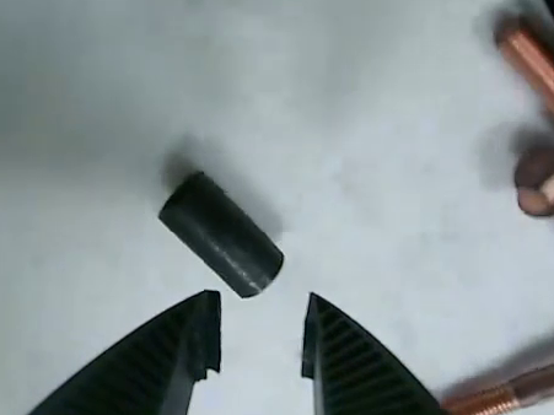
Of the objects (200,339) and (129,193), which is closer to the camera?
(200,339)

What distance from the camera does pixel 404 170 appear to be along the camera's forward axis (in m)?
0.160

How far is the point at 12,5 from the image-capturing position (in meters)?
0.141

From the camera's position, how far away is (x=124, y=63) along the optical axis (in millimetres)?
147

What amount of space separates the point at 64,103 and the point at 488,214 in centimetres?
12.5

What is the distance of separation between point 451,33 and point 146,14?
3.08 inches

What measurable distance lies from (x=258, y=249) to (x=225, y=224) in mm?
12

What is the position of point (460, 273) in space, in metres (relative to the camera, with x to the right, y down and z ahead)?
(0.056, 0.020, 0.173)

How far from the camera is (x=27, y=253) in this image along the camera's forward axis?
0.548 feet

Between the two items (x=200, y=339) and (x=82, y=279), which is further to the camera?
(x=82, y=279)

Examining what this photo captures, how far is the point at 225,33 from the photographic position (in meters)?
0.145

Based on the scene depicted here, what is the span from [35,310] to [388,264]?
0.372 feet

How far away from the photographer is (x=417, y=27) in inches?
5.76

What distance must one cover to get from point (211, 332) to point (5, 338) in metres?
0.092

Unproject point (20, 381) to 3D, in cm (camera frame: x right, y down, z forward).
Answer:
(-8.8, 6.0, 18.5)

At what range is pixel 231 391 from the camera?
0.616ft

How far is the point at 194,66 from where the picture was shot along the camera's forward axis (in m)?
0.148

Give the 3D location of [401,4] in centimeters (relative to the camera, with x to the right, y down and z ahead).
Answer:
(3.1, -5.1, 14.4)

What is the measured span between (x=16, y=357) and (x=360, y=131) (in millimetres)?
134

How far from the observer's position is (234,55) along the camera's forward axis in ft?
0.483

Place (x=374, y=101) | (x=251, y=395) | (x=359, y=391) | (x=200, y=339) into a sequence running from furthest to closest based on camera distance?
(x=251, y=395) → (x=374, y=101) → (x=200, y=339) → (x=359, y=391)

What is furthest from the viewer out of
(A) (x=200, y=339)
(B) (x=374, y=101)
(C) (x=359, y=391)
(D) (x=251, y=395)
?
(D) (x=251, y=395)
